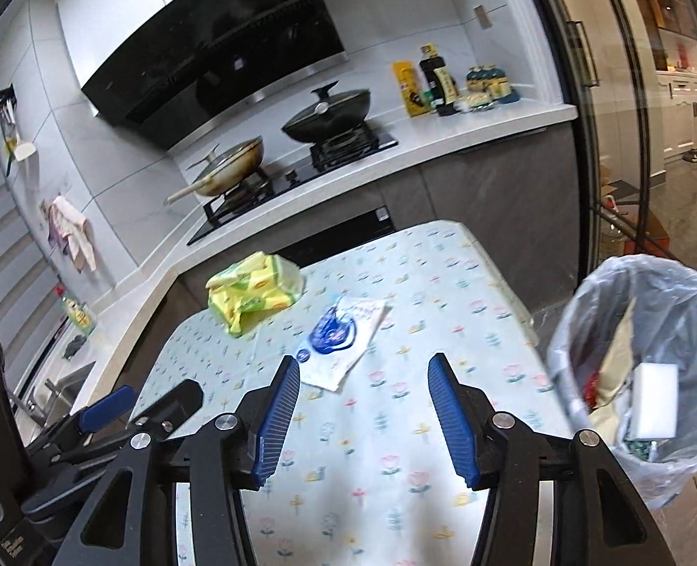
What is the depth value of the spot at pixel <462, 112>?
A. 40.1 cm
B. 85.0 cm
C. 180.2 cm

B.

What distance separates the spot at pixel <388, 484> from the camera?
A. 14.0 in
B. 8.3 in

B.

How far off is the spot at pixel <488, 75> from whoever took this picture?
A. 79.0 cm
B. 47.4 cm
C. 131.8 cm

A.

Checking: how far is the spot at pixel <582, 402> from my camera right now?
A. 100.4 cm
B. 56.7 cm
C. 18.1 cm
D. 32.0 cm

C.

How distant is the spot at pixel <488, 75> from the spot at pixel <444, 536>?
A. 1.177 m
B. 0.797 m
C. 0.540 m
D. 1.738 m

A.

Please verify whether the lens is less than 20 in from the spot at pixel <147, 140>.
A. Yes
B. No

B.

